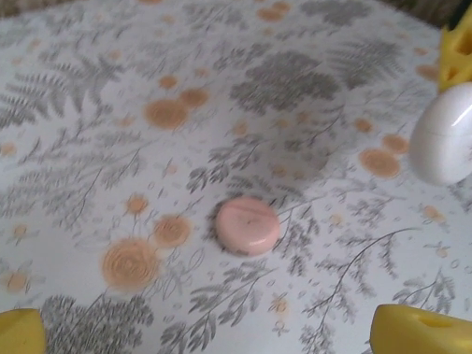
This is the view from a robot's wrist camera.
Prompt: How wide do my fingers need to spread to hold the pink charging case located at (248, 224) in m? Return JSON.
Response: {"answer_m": 0.048}

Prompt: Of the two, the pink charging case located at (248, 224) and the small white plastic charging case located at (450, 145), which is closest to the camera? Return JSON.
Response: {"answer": "small white plastic charging case"}

